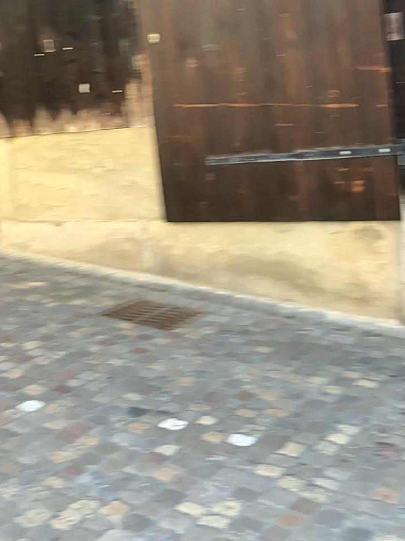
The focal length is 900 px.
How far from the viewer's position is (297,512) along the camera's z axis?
3075 mm

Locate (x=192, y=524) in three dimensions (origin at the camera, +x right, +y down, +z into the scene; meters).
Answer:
(-0.04, 0.81, 3.00)

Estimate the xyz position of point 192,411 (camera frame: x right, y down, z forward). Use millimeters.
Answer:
(-45, 580, 3825)

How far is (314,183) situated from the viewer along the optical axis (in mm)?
4860

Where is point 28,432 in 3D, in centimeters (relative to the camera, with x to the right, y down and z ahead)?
(-69, 64, 361)

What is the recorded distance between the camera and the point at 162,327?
4.83 meters

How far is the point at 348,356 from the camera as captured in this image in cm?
439

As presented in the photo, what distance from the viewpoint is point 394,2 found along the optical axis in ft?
14.3

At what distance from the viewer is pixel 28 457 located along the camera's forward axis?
3.42 m

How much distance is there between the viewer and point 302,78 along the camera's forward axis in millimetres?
4749

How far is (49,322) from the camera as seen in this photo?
4.86 metres

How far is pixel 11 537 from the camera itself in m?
2.91
